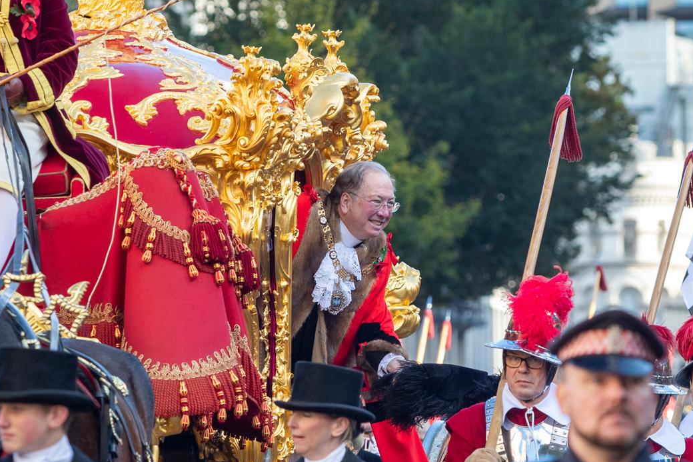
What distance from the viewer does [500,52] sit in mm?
56299

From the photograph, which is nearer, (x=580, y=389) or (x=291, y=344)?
(x=580, y=389)

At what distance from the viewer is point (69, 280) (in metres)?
17.1

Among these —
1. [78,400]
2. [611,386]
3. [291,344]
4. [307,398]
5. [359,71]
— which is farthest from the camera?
[359,71]

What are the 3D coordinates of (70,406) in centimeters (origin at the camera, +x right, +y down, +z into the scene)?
(-73, 47, 1001)

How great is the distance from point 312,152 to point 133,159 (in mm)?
2931

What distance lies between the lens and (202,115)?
1953 centimetres

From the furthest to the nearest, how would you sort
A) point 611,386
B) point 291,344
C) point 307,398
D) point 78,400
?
point 291,344, point 307,398, point 78,400, point 611,386

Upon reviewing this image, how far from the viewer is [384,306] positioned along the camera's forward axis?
21088 mm

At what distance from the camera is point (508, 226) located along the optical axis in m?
58.2

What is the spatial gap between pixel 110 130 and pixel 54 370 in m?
9.33

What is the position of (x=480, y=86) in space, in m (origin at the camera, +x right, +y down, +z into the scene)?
(1.96, -2.13, 55.53)

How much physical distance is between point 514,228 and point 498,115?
93.6 inches

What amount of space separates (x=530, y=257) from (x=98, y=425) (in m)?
1.98

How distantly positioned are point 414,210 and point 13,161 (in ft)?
120

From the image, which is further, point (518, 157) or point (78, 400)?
point (518, 157)

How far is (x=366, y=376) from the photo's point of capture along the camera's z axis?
812 inches

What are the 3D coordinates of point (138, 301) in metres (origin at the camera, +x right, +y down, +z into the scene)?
(-0.93, 0.32, 16.87)

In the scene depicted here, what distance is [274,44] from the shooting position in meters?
51.3

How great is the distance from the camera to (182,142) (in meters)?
19.5

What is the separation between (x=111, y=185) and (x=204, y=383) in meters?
1.01

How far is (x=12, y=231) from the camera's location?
1620cm

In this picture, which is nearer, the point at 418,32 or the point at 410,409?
the point at 410,409
